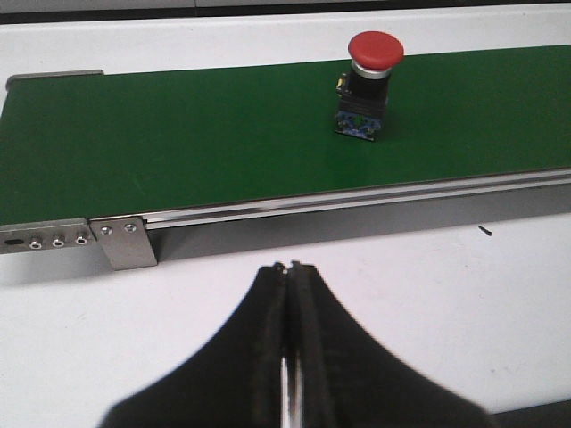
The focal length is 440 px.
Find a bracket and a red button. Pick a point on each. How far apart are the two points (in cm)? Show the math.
Bracket: at (125, 243), depth ≈ 32.2 cm
Red button: at (369, 83), depth ≈ 31.5 cm
Offset in the image plane ≈ 21.1 cm
Depth offset = 32.2 − 31.5 = 0.7 cm
Total distance = √(offset in the image plane² + depth offset²) = √(21.1² + 0.7²) = 21.1 cm
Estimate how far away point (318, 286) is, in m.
0.10
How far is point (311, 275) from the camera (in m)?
0.10
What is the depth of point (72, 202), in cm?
30.3
